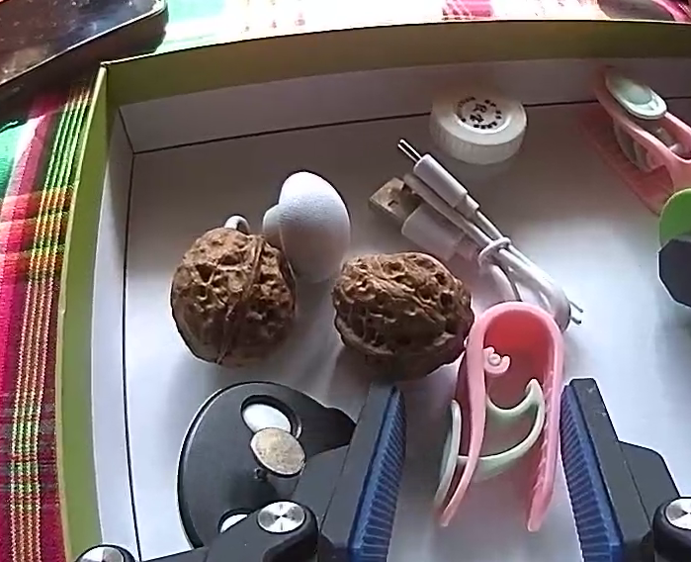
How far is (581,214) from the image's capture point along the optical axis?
16.4 centimetres

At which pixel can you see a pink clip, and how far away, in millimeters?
[505,415], 119 millimeters

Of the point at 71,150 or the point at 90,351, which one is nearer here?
the point at 90,351

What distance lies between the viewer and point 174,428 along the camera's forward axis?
13.3 centimetres

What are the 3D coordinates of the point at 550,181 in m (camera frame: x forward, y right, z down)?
(0.171, 0.060, -0.029)

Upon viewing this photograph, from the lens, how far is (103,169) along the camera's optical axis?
0.145 m

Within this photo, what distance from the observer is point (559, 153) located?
0.176m

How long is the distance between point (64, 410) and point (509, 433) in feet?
0.284

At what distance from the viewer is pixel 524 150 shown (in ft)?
0.580

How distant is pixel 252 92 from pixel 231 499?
0.110 meters

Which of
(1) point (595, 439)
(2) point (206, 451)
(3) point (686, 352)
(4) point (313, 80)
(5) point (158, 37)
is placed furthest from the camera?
(5) point (158, 37)

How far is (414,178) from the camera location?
0.156 meters

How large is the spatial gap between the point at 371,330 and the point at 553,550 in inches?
2.41

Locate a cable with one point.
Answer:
(480,236)

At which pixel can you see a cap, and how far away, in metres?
(477,130), 0.156 metres

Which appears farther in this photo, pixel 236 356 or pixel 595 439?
pixel 236 356

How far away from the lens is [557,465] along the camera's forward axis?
4.97 inches

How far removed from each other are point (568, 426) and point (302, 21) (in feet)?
0.575

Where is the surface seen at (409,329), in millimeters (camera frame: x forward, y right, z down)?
(120, 13, 10)

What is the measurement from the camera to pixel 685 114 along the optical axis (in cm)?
18.6
